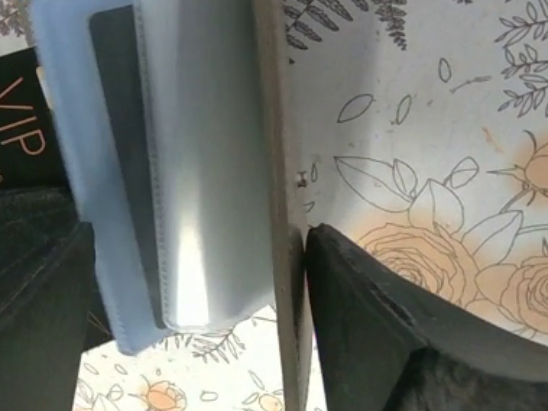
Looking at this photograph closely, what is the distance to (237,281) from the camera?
0.16 metres

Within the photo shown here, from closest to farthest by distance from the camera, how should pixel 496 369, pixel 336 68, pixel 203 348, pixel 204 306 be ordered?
pixel 496 369 < pixel 204 306 < pixel 336 68 < pixel 203 348

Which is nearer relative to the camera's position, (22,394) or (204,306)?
(22,394)

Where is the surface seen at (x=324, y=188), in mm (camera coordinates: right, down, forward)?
(15, -5, 195)

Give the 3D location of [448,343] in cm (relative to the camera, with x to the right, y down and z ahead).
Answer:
(2.1, 1.7, 8.2)

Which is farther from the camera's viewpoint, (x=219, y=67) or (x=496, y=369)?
(x=219, y=67)

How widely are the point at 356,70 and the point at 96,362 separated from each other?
6.57 inches

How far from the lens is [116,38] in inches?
5.33

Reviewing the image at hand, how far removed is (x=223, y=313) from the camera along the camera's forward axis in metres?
0.16

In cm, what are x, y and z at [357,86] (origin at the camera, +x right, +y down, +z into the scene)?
(2.3, -3.4, 17.8)

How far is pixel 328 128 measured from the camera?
0.19 m

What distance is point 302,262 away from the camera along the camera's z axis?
155mm

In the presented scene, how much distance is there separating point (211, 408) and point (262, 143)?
0.468 feet

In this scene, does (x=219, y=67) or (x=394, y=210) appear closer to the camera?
(x=219, y=67)

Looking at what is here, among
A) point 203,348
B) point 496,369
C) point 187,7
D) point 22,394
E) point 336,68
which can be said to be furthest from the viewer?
point 203,348

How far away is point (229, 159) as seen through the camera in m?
0.15

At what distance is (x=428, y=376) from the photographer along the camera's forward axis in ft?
0.24

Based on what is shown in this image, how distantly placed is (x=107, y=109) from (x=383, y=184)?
0.09m

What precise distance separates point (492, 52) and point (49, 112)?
0.370 feet

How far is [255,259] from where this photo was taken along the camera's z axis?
0.522 ft

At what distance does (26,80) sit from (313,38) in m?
0.08

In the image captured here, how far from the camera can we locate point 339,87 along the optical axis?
18.0 cm

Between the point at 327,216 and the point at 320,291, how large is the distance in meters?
0.06
